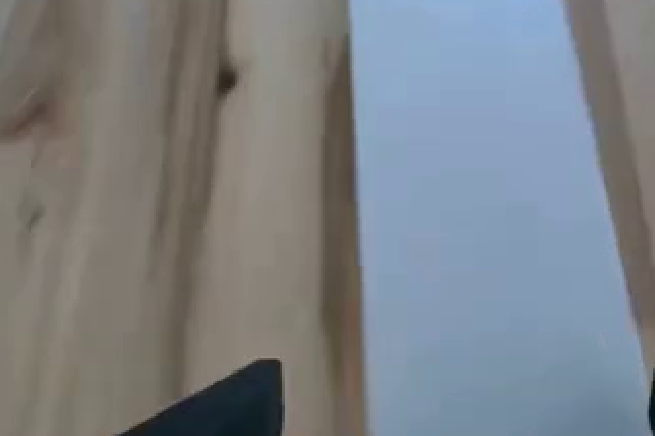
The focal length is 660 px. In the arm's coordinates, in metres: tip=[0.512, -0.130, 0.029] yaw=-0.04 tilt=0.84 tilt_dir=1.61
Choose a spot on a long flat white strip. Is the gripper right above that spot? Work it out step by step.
Long flat white strip: pixel (467, 275)
Going straight down, the gripper lands at: (476, 433)
Error right in the picture ≈ 0.001 m
Error up in the picture ≈ 0.035 m
Picture right, in the arm's axes = (cos(yaw), sin(yaw)) = (cos(-0.04), sin(-0.04)) = (0.999, -0.040)
Picture up, in the arm's axes = (-sin(yaw), cos(yaw)) = (0.040, 0.999)
Move = error right × picture right + error up × picture up = 0.001 × (0.999, -0.040) + 0.035 × (0.040, 0.999) = (0.002, 0.035) m
New position = tip + move = (0.512, -0.130) + (0.002, 0.035) = (0.514, -0.095) m
Distance to move = √(0.002² + 0.035²) = 0.035 m
Lined up (within 0.02 m)? 0.035 ≥ 0.02, so no
